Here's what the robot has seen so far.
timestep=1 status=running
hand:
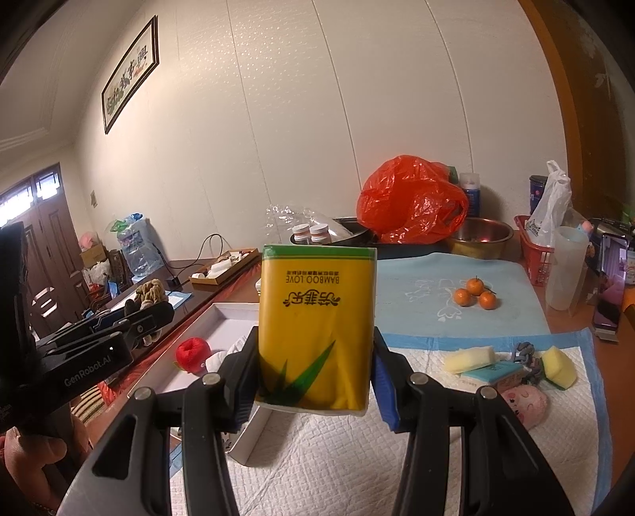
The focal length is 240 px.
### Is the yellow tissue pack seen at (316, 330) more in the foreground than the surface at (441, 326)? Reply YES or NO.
YES

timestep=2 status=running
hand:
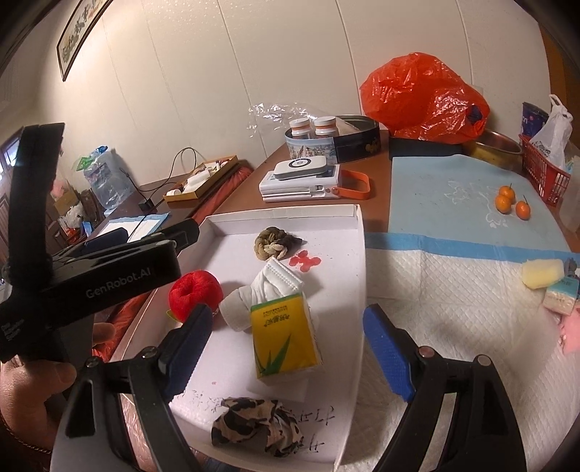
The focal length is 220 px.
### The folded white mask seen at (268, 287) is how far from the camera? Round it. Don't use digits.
Nine inches

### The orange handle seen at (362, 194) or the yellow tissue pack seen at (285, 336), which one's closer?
The yellow tissue pack

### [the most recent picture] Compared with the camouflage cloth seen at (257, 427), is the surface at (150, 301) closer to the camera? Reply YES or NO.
NO

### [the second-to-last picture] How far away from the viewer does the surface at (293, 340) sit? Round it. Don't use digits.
Four inches

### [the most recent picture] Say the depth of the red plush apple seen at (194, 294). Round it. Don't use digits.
Nine inches

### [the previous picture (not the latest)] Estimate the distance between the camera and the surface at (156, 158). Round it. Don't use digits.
Forty-six inches

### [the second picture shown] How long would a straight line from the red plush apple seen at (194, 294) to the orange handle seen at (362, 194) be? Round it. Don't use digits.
Twelve inches

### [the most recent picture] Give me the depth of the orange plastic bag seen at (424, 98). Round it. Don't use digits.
Thirteen inches

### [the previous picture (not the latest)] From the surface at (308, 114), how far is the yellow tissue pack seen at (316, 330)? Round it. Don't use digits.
Thirty-four inches

